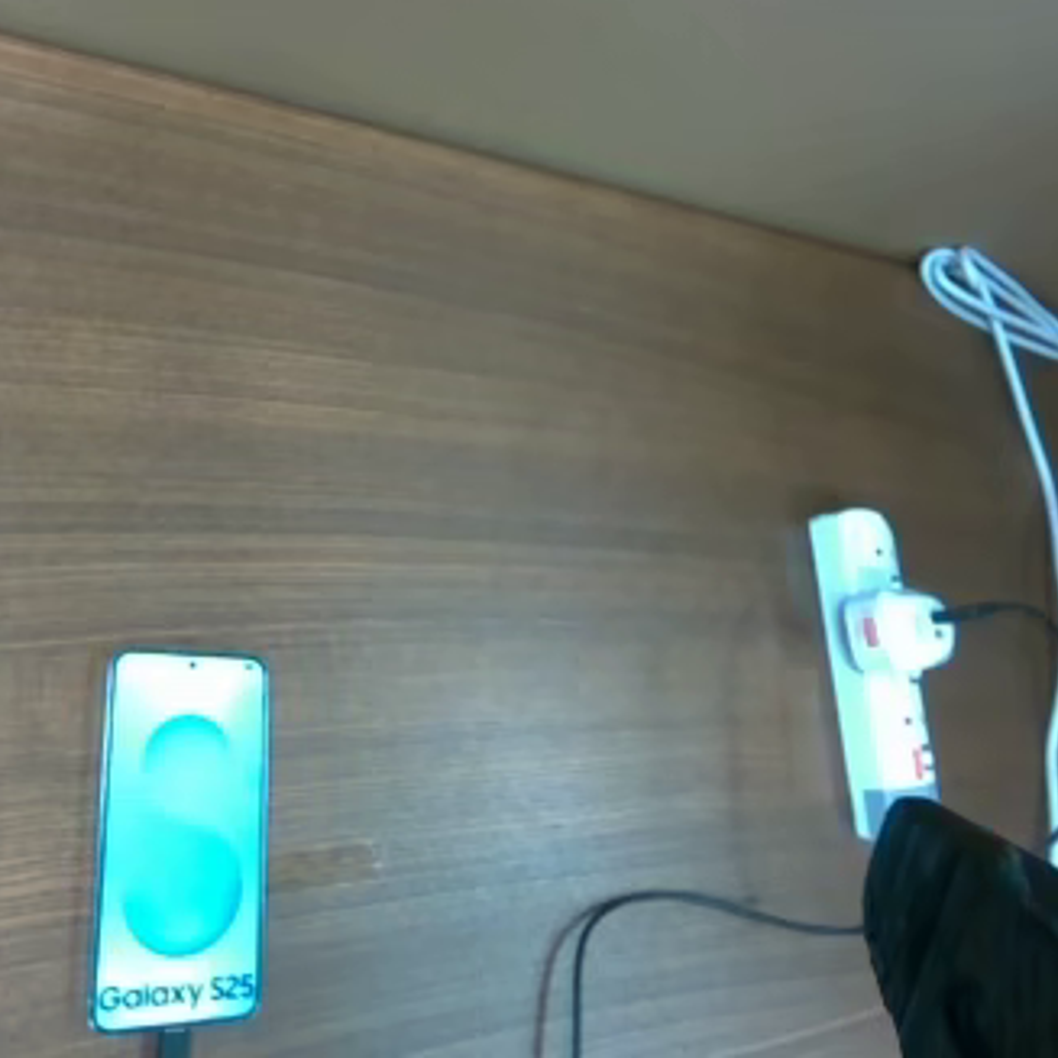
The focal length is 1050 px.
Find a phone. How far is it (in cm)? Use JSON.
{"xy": [189, 700], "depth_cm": 44.4}
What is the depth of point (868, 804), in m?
0.64
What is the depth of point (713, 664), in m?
0.61
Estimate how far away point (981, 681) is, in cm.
74.3
